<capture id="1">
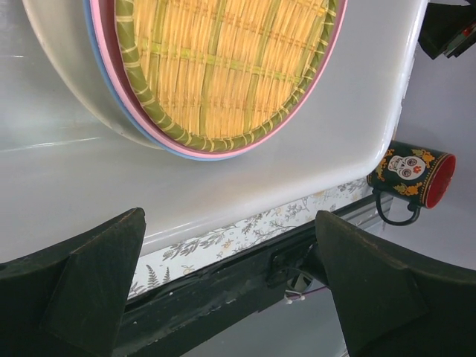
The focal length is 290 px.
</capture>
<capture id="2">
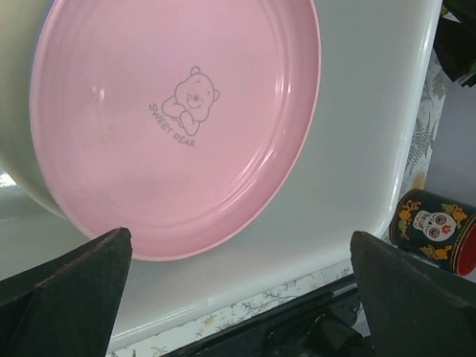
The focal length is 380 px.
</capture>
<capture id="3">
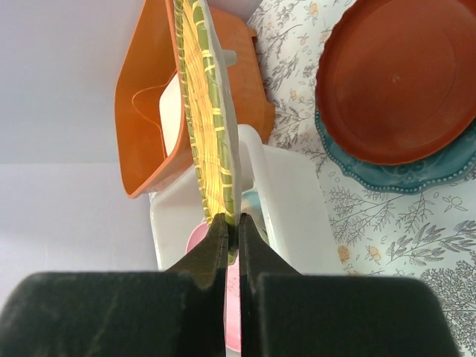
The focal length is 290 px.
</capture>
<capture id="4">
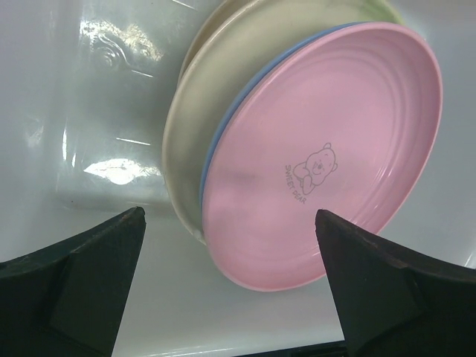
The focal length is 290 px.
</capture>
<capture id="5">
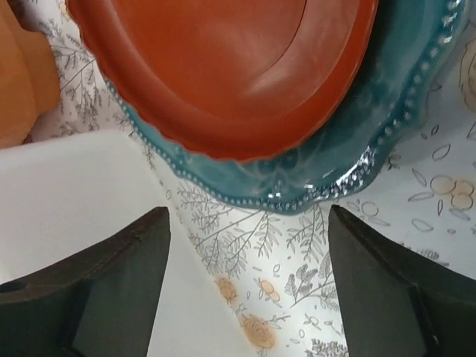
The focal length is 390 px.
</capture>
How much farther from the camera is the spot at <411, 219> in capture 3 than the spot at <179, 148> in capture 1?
108 millimetres.

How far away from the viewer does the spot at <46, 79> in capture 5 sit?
Approximately 322 millimetres.

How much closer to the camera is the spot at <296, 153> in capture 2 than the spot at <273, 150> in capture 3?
71 millimetres.

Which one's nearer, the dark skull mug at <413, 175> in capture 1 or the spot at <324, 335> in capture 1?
The dark skull mug at <413, 175> in capture 1.

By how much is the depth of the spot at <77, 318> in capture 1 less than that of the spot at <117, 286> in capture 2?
48 millimetres.

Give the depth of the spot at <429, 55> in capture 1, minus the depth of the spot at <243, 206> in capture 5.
181 millimetres.

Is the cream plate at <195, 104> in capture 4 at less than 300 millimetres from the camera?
Yep.

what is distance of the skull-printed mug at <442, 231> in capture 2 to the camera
Approximately 523 millimetres.

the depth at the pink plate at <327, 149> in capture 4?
Approximately 213 millimetres.

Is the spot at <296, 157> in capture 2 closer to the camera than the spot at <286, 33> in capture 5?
Nope.

